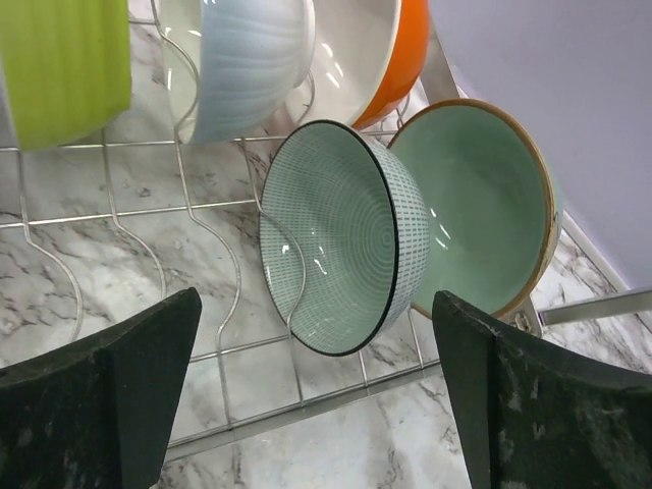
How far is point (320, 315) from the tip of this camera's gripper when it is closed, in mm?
74

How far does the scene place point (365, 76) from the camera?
0.839 ft

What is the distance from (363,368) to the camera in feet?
0.905

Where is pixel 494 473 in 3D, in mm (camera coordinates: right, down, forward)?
(39, 54, 94)

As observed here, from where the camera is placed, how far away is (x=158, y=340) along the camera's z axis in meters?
0.116

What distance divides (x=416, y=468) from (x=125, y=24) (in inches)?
12.06

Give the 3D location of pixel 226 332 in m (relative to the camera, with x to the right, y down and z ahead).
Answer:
(-0.065, 0.054, 0.254)

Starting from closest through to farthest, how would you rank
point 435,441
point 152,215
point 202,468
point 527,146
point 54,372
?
point 54,372 → point 527,146 → point 202,468 → point 152,215 → point 435,441

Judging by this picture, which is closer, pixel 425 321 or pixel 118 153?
pixel 118 153

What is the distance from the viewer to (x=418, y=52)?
21.5 cm

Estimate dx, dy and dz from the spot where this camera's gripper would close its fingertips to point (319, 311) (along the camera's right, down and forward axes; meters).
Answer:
(0.000, 0.016, 0.074)

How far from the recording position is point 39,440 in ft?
0.227

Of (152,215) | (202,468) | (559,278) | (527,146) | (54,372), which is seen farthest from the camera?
(559,278)

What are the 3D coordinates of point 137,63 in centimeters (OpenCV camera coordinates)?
(-13.8, -13.2, 28.5)

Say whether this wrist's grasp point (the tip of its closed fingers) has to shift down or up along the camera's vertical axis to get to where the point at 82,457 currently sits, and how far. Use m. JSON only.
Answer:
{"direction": "down", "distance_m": 0.024}

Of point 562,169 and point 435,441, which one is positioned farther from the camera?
point 562,169

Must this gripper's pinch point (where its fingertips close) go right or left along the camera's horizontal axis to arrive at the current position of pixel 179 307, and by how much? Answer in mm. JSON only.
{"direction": "left", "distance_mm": 44}

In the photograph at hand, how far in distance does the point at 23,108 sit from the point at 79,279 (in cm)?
10.9

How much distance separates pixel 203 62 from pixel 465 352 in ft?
0.475

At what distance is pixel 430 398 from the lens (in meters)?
0.288

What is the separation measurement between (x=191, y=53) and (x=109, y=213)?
0.366 feet

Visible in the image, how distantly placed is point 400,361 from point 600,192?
10.04 inches

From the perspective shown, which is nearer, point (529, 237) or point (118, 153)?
point (529, 237)

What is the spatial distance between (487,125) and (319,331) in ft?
0.445

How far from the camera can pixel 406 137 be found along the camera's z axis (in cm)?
23.6

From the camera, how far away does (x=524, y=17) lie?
328mm

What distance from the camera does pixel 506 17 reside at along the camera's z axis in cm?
33.6
